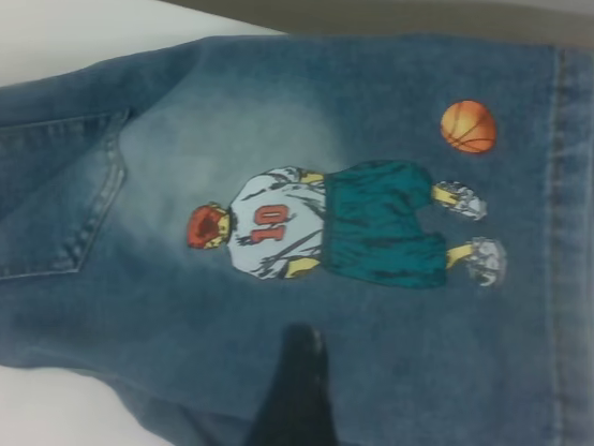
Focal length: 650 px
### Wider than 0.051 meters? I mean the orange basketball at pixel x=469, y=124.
No.

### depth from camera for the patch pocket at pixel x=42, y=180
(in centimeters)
40.3 centimeters.

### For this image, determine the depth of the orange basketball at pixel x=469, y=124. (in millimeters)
317 millimeters.

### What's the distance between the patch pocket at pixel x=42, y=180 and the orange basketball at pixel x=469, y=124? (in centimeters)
24.9 centimeters.

